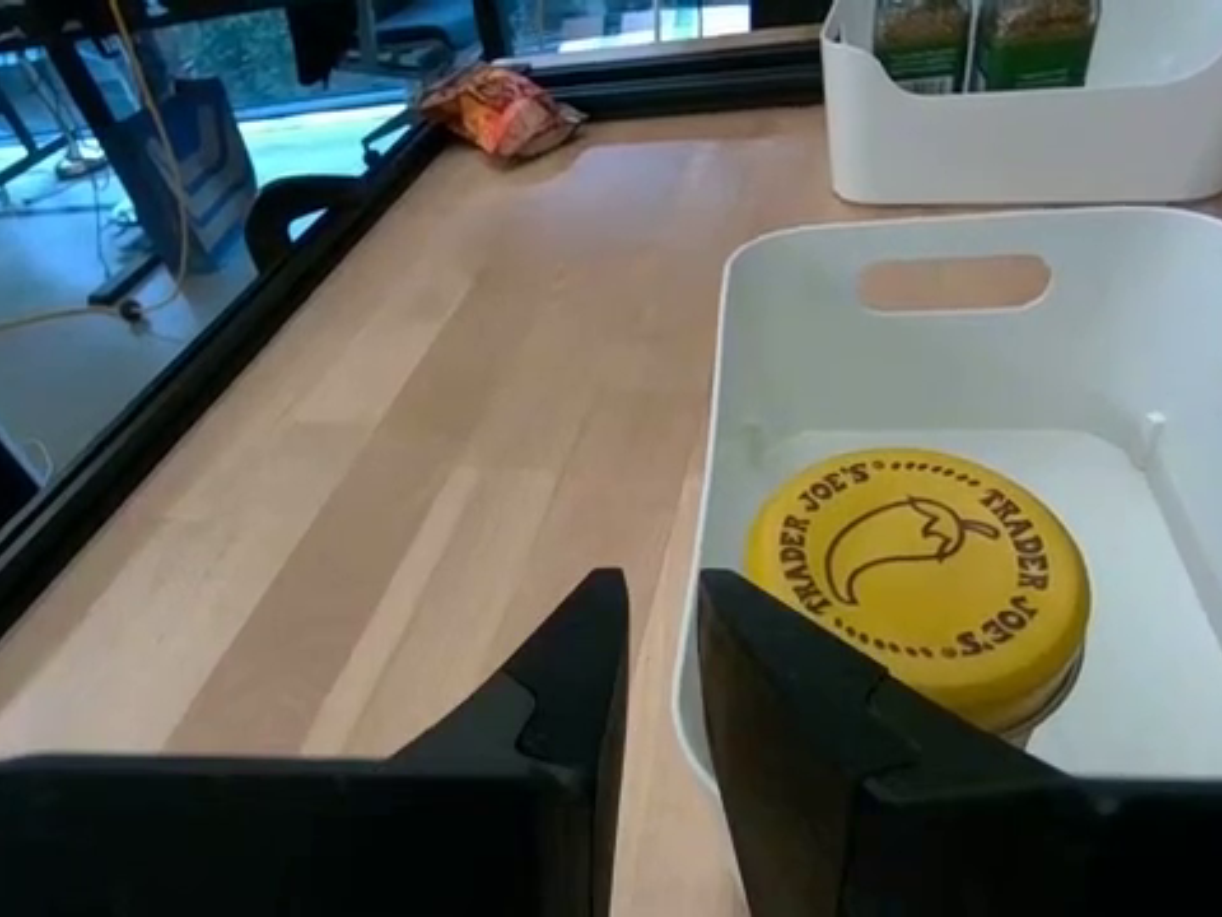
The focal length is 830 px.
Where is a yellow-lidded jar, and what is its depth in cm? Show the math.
Pixel: (920, 556)
Edge pixels: (798, 474), (1079, 663)
Size in pixels = √((1079 − 798)² + (663 − 474)²) = 339 px
Physical size ≈ 4.8 cm
Distance = focal length × physical size / size in pixels = 830 × 4.8 / 339 = 11.8 cm
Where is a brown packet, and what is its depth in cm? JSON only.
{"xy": [490, 103], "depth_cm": 58.4}
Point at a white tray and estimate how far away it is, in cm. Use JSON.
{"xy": [1141, 138], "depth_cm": 36.5}
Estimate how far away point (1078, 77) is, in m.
0.374
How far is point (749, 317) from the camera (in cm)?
27.1
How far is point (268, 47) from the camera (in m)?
3.101
